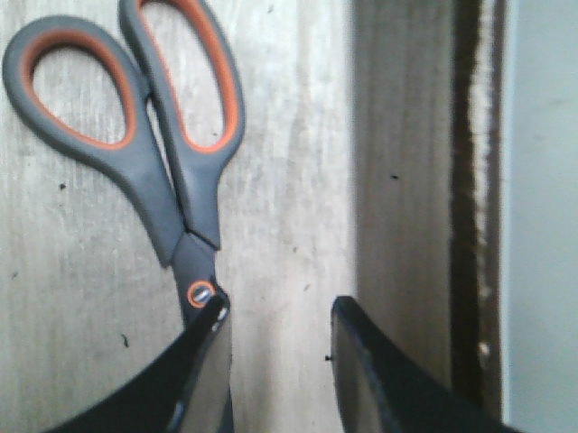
the scissors located at (177, 211) forward offset from the gripper tips along the tool axis: 5.3 cm
horizontal and vertical TCP correction for the scissors located at (177, 211): 4.2 cm left / 1.3 cm up
